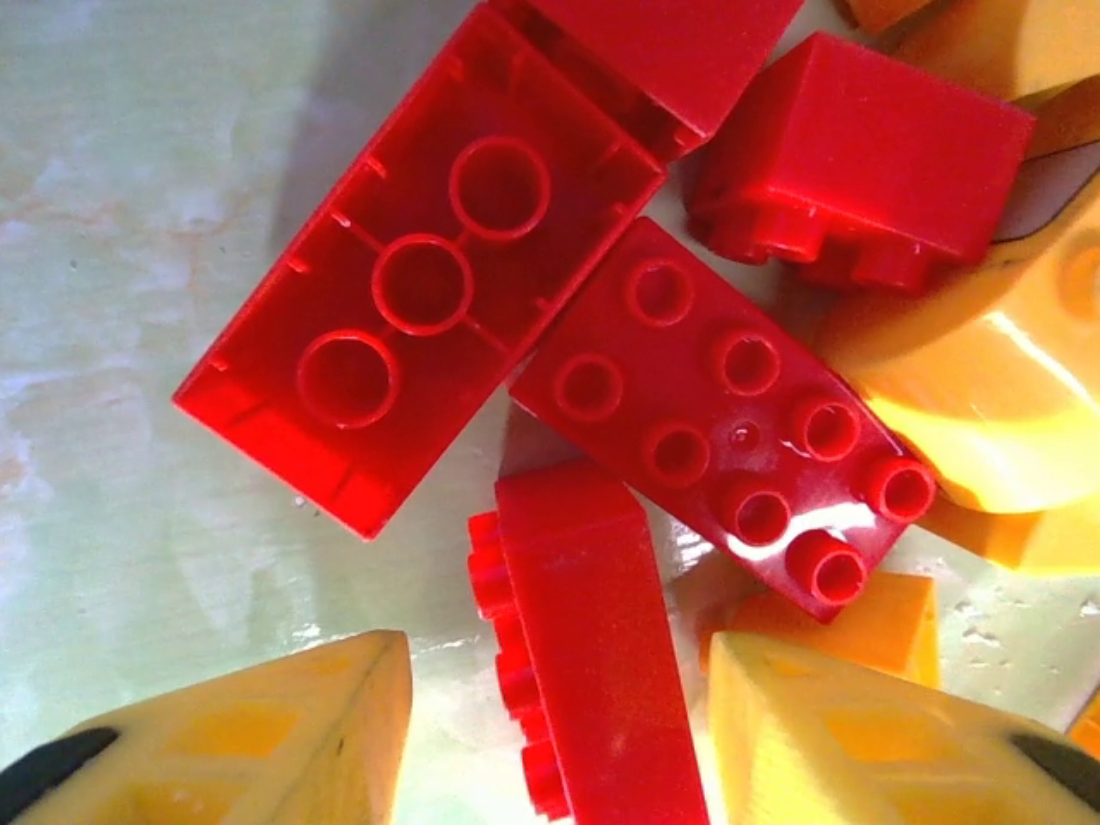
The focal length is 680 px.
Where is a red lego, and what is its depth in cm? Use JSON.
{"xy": [562, 568], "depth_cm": 9.1}
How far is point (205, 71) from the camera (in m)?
0.100
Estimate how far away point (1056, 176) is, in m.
0.087
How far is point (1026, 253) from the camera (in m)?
0.082
